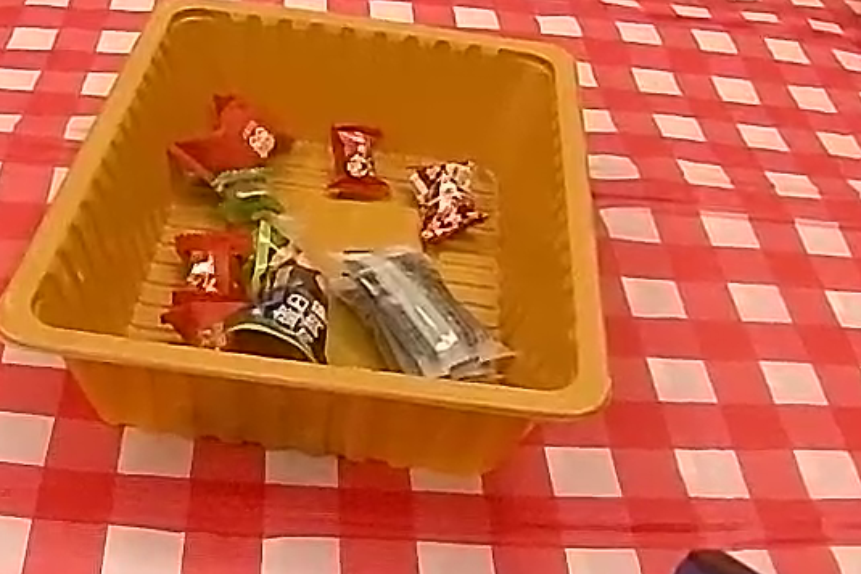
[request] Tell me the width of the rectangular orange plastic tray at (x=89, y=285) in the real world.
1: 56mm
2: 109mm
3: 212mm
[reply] 3
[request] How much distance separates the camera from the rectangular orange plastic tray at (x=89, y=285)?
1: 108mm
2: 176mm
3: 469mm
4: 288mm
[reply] 3
